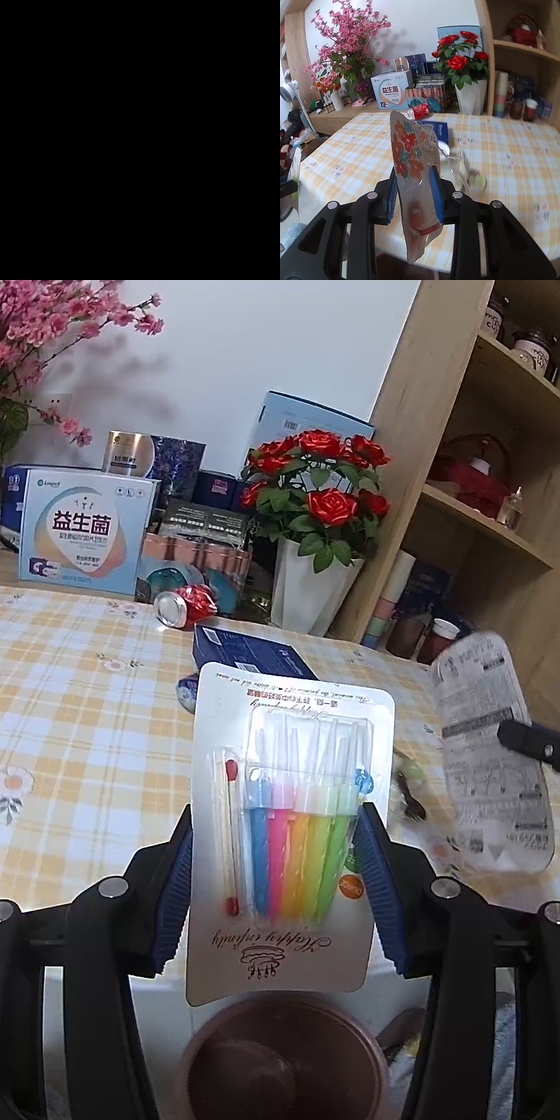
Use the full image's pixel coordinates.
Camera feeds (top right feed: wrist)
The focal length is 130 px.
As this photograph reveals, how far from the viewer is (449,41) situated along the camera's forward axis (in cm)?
40.9

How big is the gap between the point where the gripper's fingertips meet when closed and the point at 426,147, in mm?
29

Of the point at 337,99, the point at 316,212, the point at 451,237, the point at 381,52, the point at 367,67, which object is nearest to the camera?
the point at 451,237

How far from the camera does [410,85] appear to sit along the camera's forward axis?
0.727 m

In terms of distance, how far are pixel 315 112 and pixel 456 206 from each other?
6.280ft

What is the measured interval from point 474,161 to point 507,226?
0.327 metres

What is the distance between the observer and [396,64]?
0.759 meters

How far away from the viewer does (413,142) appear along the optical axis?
4.73 inches

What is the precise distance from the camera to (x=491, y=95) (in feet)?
1.629

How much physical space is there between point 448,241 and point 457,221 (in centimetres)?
20.2

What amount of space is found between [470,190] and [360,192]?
282 mm

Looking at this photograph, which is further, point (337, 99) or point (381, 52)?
point (337, 99)

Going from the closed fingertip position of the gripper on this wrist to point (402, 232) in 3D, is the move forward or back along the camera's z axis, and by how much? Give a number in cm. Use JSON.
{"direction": "forward", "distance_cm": 9.7}

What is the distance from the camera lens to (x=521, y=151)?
353 mm

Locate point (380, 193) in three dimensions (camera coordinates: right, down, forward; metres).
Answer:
(-0.027, 0.037, 0.082)

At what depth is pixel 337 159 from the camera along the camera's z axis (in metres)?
0.444

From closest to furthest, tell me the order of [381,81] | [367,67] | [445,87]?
[445,87] → [381,81] → [367,67]

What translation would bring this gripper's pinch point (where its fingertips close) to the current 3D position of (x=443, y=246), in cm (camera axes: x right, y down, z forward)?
(5.2, 17.0, 6.3)

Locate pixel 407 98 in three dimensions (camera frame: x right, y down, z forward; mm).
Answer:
(-67, -221, 690)

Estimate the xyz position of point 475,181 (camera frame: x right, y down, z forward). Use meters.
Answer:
(0.132, 0.098, 0.287)

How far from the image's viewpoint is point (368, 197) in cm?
7.4

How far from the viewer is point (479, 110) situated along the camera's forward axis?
1.980 feet

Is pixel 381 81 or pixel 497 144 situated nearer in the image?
pixel 497 144

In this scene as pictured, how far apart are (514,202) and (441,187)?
274mm

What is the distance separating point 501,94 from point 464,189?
48.1 cm

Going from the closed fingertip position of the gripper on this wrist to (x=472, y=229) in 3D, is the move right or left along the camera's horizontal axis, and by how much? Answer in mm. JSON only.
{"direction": "right", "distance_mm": 32}
